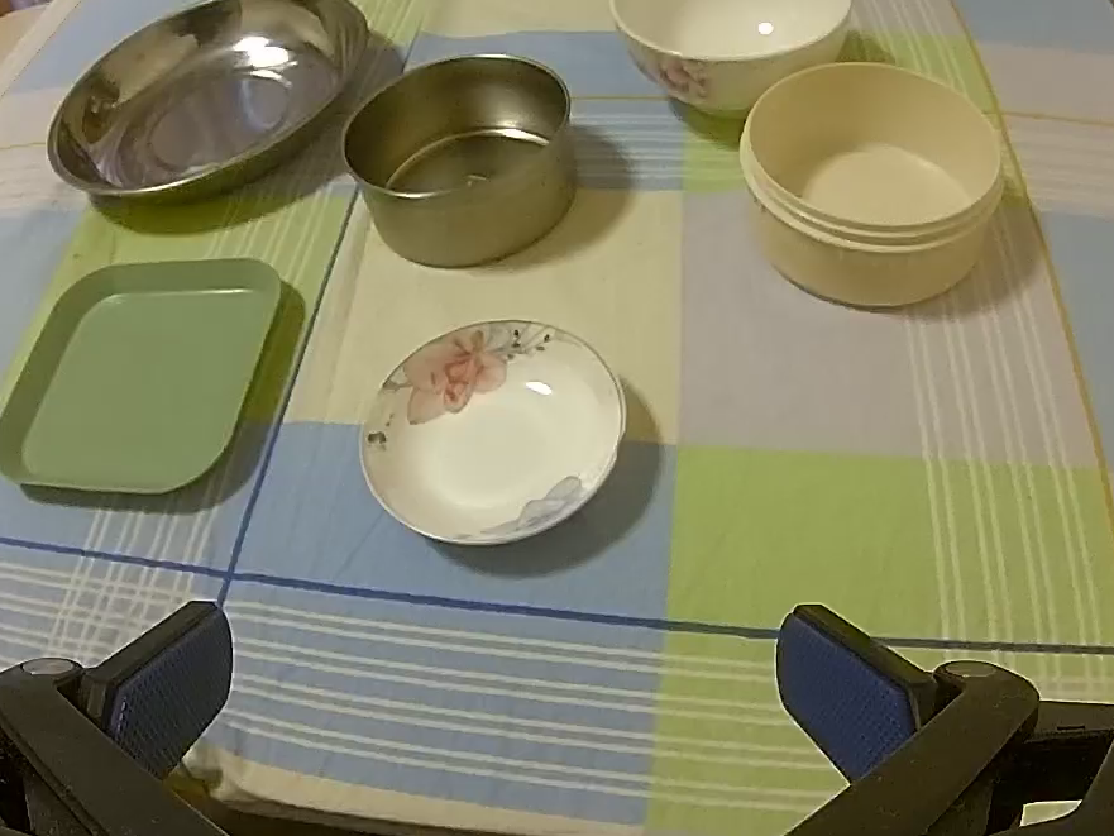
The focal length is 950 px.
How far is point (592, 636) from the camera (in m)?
0.328
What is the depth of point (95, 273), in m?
0.485
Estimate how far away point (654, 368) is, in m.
0.393
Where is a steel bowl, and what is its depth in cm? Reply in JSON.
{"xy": [221, 87], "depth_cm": 58.9}
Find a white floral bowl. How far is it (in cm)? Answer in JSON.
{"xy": [720, 19], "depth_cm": 48.1}
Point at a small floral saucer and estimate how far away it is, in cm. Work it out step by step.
Location: (495, 430)
Opposite edges: (362, 433), (622, 433)
Size in pixels = 622 − 362 = 260 px
Real size ≈ 10.4 cm
Distance = focal length × real size / size in pixels = 950 × 10.4 / 260 = 38.0 cm
